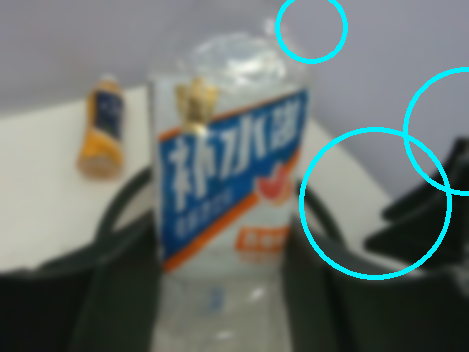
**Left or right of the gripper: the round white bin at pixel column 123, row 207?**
left

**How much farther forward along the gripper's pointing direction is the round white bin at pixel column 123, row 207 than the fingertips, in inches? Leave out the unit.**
1.2

